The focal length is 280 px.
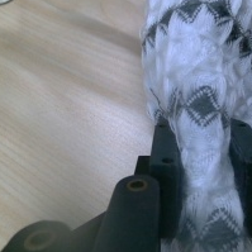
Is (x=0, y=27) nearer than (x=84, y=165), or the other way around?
(x=84, y=165)

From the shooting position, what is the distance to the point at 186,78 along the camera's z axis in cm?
8.0

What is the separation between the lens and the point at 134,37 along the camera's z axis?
0.496ft

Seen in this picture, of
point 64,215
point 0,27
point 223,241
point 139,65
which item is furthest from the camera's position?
point 0,27

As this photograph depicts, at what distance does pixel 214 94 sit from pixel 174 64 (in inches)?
0.64

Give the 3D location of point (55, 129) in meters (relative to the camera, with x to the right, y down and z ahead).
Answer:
(-0.032, 0.002, 0.136)

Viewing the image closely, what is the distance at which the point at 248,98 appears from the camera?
9.3 cm

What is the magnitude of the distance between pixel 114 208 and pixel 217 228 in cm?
2.8

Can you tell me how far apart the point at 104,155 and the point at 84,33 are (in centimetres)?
7.2

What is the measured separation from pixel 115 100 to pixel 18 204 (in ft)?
0.201

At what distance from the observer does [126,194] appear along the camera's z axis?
0.068 m

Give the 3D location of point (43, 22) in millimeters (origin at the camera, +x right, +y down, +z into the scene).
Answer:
(-45, -59, 165)

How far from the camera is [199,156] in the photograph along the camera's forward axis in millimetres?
76

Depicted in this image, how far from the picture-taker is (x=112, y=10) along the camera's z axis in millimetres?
161

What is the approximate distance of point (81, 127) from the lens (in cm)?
13.4

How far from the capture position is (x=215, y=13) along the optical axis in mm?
78

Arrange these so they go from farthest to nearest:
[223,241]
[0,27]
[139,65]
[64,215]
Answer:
[0,27], [139,65], [64,215], [223,241]

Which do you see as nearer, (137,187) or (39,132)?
(137,187)

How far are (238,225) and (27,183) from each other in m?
0.092

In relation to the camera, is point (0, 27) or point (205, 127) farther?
point (0, 27)

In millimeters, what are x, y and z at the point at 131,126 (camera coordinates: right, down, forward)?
(3, 0, 130)

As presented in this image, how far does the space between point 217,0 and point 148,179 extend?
55 millimetres

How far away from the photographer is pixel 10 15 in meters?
0.171
